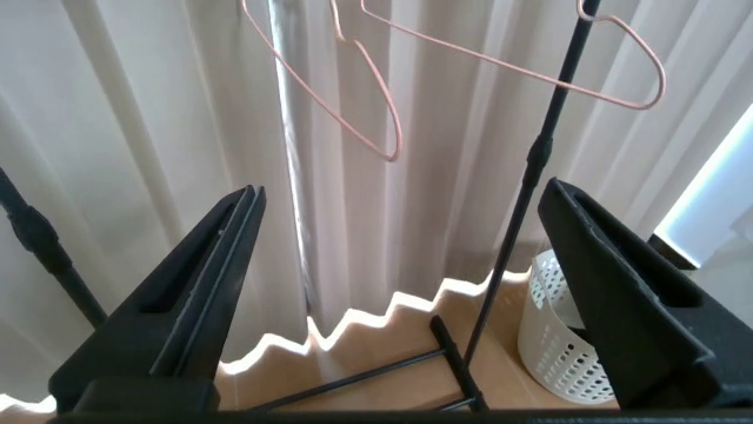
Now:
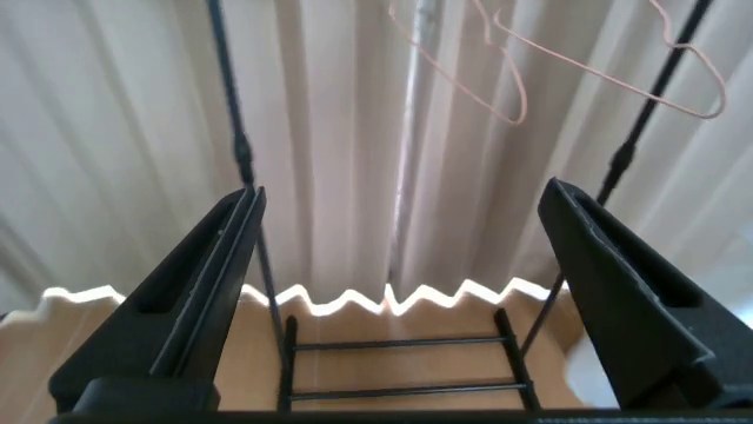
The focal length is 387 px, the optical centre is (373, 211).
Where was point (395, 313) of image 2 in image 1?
[324, 349]
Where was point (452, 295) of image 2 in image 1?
[383, 313]
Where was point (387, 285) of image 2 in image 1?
[309, 319]
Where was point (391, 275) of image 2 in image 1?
[309, 307]
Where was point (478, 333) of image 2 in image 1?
[417, 351]
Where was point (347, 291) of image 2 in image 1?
[264, 336]
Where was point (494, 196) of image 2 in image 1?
[408, 202]
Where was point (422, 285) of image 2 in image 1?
[349, 309]
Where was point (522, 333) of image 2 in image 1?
[464, 339]
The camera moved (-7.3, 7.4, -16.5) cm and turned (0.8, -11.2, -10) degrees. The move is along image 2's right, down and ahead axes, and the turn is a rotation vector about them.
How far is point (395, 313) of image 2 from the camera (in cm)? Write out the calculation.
In image 1: (324, 349)
Lens distortion: small
With the camera's turn undone = (324, 349) rotated by (-0.8, 11.2, 10) degrees = (376, 349)
Shift in y = 349 - 313 = 36 px
Pixels from centre = 349 - 211 = 138 px
Depth = (focal length * move down - pixels from centre * move ahead) / shift = (387 * 7.4 - 138 * (-16.5)) / 36 = (2863.8 - (-2277)) / 36 = 5140.8 / 36 = 142.8 cm
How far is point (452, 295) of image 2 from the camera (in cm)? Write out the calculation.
In image 1: (383, 313)
Lens distortion: small
With the camera's turn undone = (383, 313) rotated by (-0.8, 11.2, 10) degrees = (441, 328)
Shift in y = 328 - 295 = 33 px
Pixels from centre = 328 - 211 = 117 px
Depth = (focal length * move down - pixels from centre * move ahead) / shift = (387 * 7.4 - 117 * (-16.5)) / 33 = (2863.8 - (-1930.5)) / 33 = 4794.3 / 33 = 145.3 cm
